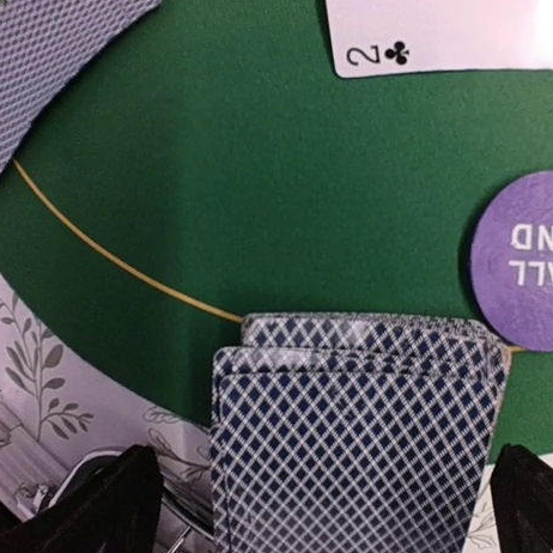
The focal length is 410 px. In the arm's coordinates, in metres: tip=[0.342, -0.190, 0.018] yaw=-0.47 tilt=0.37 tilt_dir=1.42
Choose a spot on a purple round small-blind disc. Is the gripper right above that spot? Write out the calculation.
Purple round small-blind disc: pixel (548, 254)
Going straight down, the gripper lands at: (327, 473)
Gap right in the image ≈ 0.054 m
Gap up in the image ≈ 0.054 m
Image right, in the arm's axes = (cos(yaw), sin(yaw)) = (cos(-0.47), sin(-0.47)) = (0.892, -0.453)
Image up, in the arm's axes = (-sin(yaw), cos(yaw)) = (0.453, 0.892)
Move = gap right × image right + gap up × image up = 0.054 × (0.892, -0.453) + 0.054 × (0.453, 0.892) = (0.073, 0.024) m
New position = tip + move = (0.342, -0.190) + (0.073, 0.024) = (0.415, -0.166) m
Length of the move = √(0.073² + 0.024²) = 0.077 m
Lined up (within 0.02 m)? 0.077 ≥ 0.02, so no
